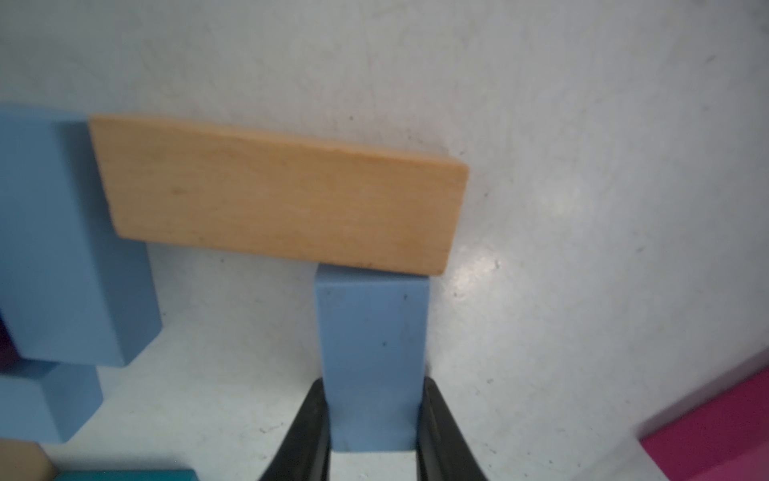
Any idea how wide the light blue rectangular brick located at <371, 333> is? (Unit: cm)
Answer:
2.8 cm
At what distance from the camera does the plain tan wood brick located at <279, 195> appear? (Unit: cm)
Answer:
5.6 cm
